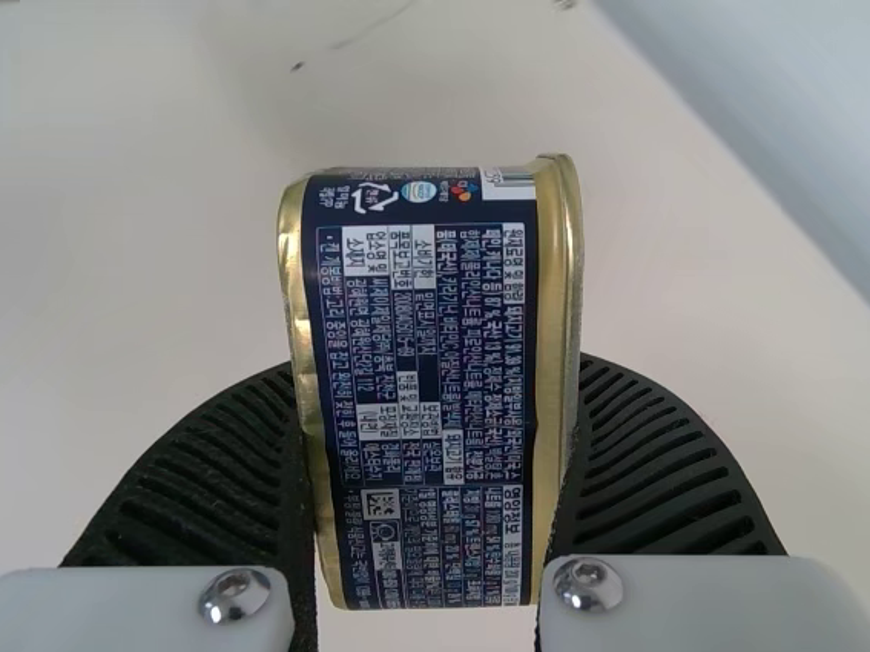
Q1. how long the can at (x=433, y=391) in real life
Use millimetres.
A1. 77

Q2. Find the true width of the can at (x=433, y=391). Use millimetres.
A2. 45

Q3. How far from the camera would you say the can at (x=433, y=391) is in millimetres?
A3. 96

